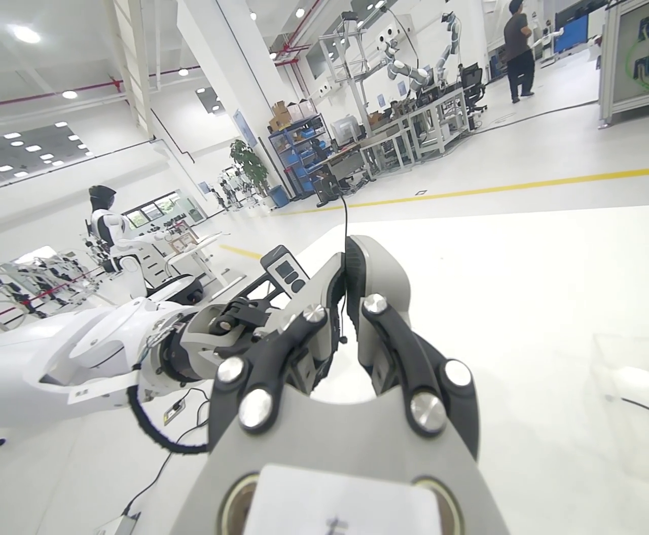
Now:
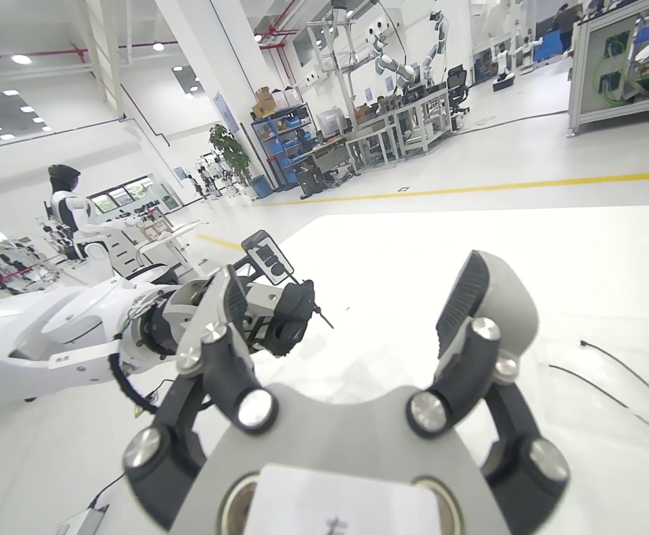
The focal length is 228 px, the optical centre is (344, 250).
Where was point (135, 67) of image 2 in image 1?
[163, 92]
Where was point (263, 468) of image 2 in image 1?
on the gripper
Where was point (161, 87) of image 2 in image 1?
[186, 109]
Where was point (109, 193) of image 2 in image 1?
[142, 209]
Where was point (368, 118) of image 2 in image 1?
[382, 123]
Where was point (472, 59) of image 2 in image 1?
[487, 56]
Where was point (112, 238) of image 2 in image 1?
[144, 251]
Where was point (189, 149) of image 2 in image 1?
[212, 165]
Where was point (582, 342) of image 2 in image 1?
out of view
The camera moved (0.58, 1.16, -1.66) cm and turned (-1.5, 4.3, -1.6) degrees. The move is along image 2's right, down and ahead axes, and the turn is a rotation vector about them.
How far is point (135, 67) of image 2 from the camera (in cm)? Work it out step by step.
Same point in image 1: (163, 92)
Lens distortion: small
Corrected for the turn = (163, 92) rotated by (1.5, -4.3, 1.6) degrees = (134, 66)
Shift in x = 134 - 135 = -1 px, too small to triangulate
Depth by eye ~ 510.0 cm
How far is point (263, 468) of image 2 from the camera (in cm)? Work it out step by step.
Same point in image 1: it moves with the camera, so can't triangulate
Depth by eye ~ 4.5 cm
